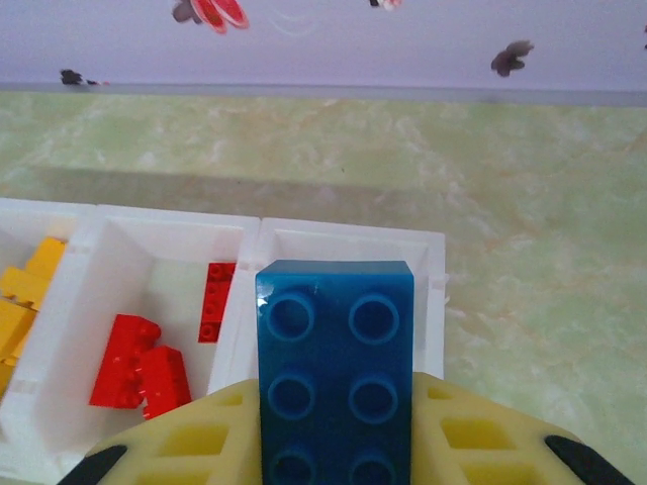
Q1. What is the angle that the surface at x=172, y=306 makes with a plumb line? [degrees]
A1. 89

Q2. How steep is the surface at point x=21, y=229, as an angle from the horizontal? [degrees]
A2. 88

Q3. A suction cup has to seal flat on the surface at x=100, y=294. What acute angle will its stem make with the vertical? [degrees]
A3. 89

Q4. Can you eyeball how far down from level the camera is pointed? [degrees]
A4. 66

